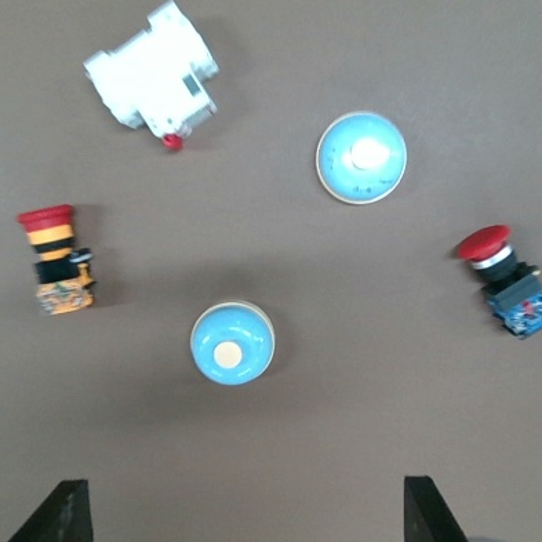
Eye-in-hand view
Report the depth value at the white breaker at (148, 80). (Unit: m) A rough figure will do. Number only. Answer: 0.35
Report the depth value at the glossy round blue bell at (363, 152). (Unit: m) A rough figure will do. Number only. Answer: 0.35
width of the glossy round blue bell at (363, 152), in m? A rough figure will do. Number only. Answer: 0.06
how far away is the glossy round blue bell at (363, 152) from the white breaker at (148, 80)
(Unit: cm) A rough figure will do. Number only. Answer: 15
